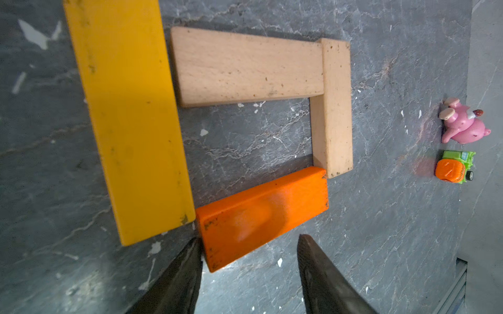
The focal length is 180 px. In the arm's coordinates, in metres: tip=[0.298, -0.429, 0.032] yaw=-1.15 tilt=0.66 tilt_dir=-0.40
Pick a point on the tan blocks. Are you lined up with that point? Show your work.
Tan blocks: at (244, 68)
Spot straight below the gripper: (248, 247)
Error right in the picture: about -0.004 m
Error up in the picture: about 0.088 m
Picture right, in the arm's axes = (cos(yaw), sin(yaw)) = (cos(-1.15), sin(-1.15)) = (0.408, -0.913)
Picture up, in the arm's axes = (-sin(yaw), cos(yaw)) = (0.913, 0.408)
Move = error right * picture right + error up * picture up = -0.004 * (0.408, -0.913) + 0.088 * (0.913, 0.408) = (0.079, 0.040) m
Target = tip + move = (0.298, -0.429) + (0.079, 0.040) = (0.377, -0.389) m
Distance to move = sqrt(0.079^2 + 0.040^2) = 0.089 m
Lined up (within 0.02 m)? 0.089 >= 0.02, so no
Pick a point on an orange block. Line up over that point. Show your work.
Orange block: at (261, 212)
Spot straight below the gripper: (248, 247)
Error right in the picture: about 0.009 m
Error up in the picture: about 0.017 m
Picture right, in the arm's axes = (cos(yaw), sin(yaw)) = (cos(-1.15), sin(-1.15)) = (0.408, -0.913)
Picture up, in the arm's axes = (-sin(yaw), cos(yaw)) = (0.913, 0.408)
Move = error right * picture right + error up * picture up = 0.009 * (0.408, -0.913) + 0.017 * (0.913, 0.408) = (0.019, -0.001) m
Target = tip + move = (0.298, -0.429) + (0.019, -0.001) = (0.317, -0.430) m
Distance to move = sqrt(0.019^2 + (-0.001)^2) = 0.019 m
Lined up before moving (within 0.02 m)? 0.019 < 0.02, so yes
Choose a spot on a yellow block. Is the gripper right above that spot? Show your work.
Yellow block: at (128, 122)
Spot straight below the gripper: (248, 247)
Error right in the picture: about -0.053 m
Error up in the picture: about 0.061 m
Picture right, in the arm's axes = (cos(yaw), sin(yaw)) = (cos(-1.15), sin(-1.15)) = (0.408, -0.913)
Picture up, in the arm's axes = (-sin(yaw), cos(yaw)) = (0.913, 0.408)
Move = error right * picture right + error up * picture up = -0.053 * (0.408, -0.913) + 0.061 * (0.913, 0.408) = (0.034, 0.073) m
Target = tip + move = (0.298, -0.429) + (0.034, 0.073) = (0.332, -0.356) m
Distance to move = sqrt(0.034^2 + 0.073^2) = 0.081 m
Lined up (within 0.02 m)? 0.081 >= 0.02, so no
